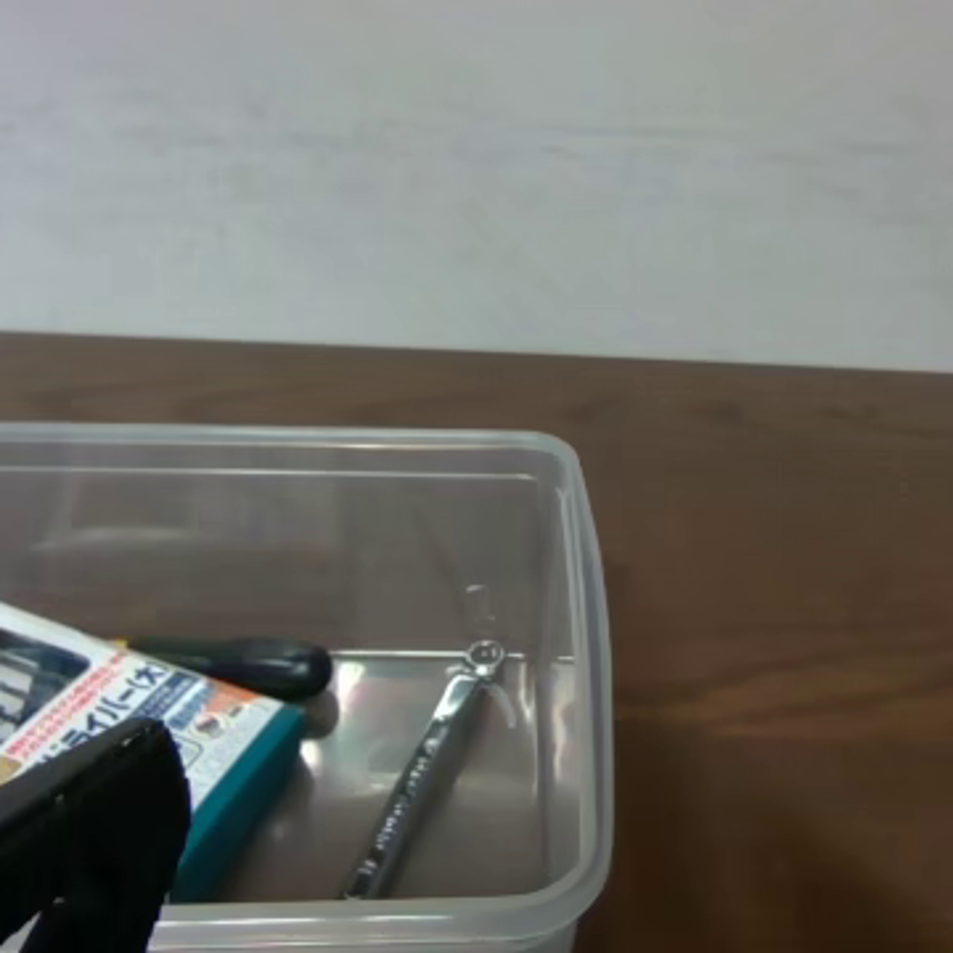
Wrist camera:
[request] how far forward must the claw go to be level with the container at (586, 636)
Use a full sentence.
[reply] Along the gripper's pointing direction, the container at (586, 636) lies ahead of the fingertips by 0.12 m.
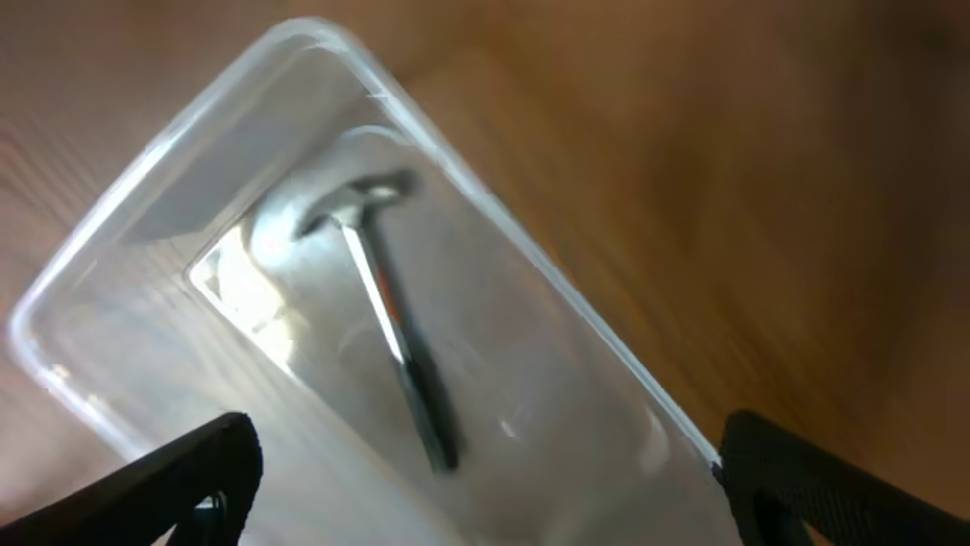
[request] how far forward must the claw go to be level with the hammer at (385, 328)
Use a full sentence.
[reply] Along the gripper's pointing direction, the hammer at (385, 328) lies ahead of the fingertips by 0.19 m.
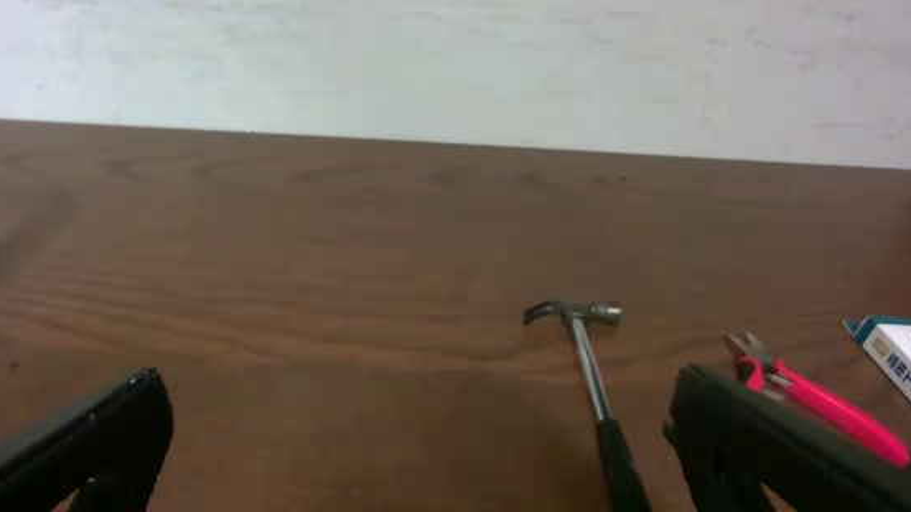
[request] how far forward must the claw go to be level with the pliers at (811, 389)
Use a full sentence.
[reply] Along the gripper's pointing direction, the pliers at (811, 389) lies ahead of the fingertips by 0.17 m.
